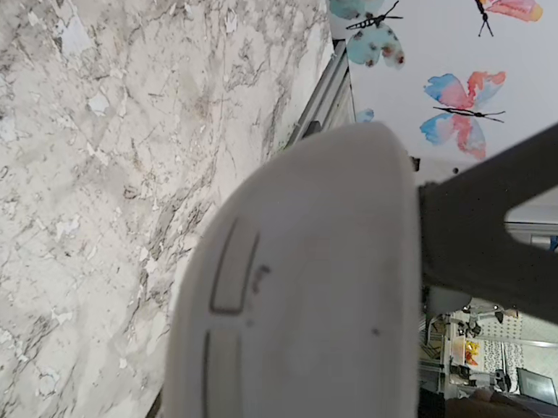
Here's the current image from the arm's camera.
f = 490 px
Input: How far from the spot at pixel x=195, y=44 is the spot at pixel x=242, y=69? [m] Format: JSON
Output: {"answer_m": 0.077}
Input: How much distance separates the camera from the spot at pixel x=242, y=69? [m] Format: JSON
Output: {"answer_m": 0.434}
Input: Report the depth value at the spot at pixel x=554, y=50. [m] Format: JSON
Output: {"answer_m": 0.676}
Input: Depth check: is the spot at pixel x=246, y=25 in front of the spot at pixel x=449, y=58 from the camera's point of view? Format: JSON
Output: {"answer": true}
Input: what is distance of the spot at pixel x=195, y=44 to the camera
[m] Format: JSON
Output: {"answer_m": 0.363}
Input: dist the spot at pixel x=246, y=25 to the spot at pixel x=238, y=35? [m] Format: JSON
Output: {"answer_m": 0.020}
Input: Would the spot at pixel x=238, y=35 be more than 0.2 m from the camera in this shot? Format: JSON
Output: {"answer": true}
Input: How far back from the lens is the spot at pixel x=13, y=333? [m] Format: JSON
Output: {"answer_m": 0.230}
